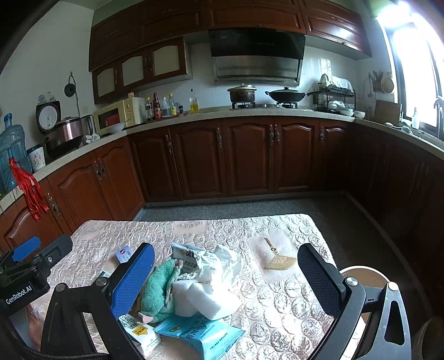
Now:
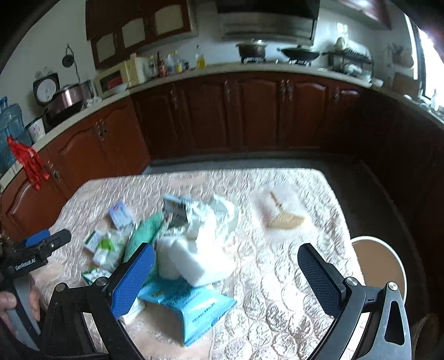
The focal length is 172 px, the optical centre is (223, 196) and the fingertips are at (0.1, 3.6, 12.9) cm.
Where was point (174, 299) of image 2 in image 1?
[191, 332]
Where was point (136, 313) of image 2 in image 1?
[154, 346]
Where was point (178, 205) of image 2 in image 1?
[186, 253]
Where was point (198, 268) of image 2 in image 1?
[215, 305]
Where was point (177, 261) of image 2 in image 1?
[195, 301]
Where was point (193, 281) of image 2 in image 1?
[210, 316]
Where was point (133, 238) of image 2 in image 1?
[149, 282]
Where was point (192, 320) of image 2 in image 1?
[209, 348]
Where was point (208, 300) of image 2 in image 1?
[221, 331]
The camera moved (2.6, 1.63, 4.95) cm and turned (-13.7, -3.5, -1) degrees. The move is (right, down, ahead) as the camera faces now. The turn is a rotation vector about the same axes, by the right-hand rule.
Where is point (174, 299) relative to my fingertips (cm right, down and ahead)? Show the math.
Match in image 1: (191, 332)
Lens distortion: large, but it has little effect on this depth
Corrected for the turn = (191, 332) rotated by (13.7, 3.5, 1) degrees = (204, 274)
Disparity in x = 204 − 174 = 30 px
Pixels from centre = 204 − 223 = -19 px
Depth = (focal length × move right − pixels from centre × move ahead) / disparity = (172 × 2.6 − (-19) × 4.95) / 30 = (447.2 − (-94.05)) / 30 = 541.25 / 30 = 18.0 cm
Right of the camera ≈ -6.2 cm
Down from the camera ≈ 12.9 cm
From the fingertips = (right, down, depth) − fingertips = (-6.2, 12.9, 18.0) − (0.1, 3.6, 12.9) = (-6.3, 9.3, 5.1) cm
Is that point where the fingertips would close? no
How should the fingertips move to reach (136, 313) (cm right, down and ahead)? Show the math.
Match in image 1: (154, 346)
Lens distortion: large, but it has little effect on this depth
Corrected for the turn = (154, 346) rotated by (13.7, 3.5, 1) degrees = (173, 282)
Disparity in x = 173 − 136 = 37 px
Pixels from centre = 173 − 223 = -50 px
Depth = (focal length × move right − pixels from centre × move ahead) / disparity = (172 × 2.6 − (-50) × 4.95) / 37 = (447.2 − (-247.5)) / 37 = 694.7 / 37 = 18.8 cm
Right of the camera ≈ -13.0 cm
Down from the camera ≈ 17.6 cm
From the fingertips = (right, down, depth) − fingertips = (-13.0, 17.6, 18.8) − (0.1, 3.6, 12.9) = (-13.1, 14.0, 5.9) cm
Is that point where the fingertips would close? no
